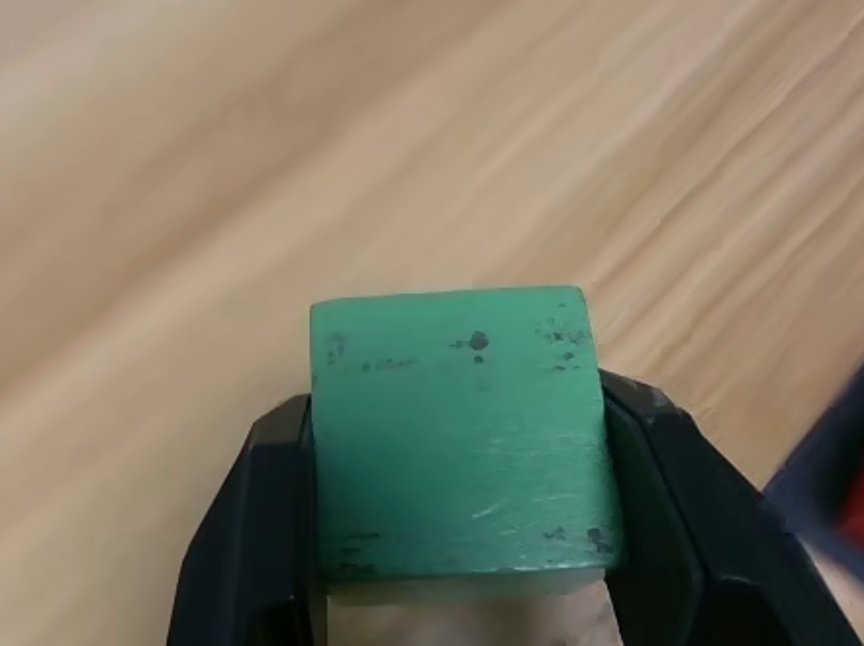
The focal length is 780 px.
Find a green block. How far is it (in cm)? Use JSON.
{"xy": [461, 431], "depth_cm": 11.3}
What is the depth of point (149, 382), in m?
0.191
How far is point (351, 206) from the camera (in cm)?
21.4
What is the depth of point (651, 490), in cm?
9.6
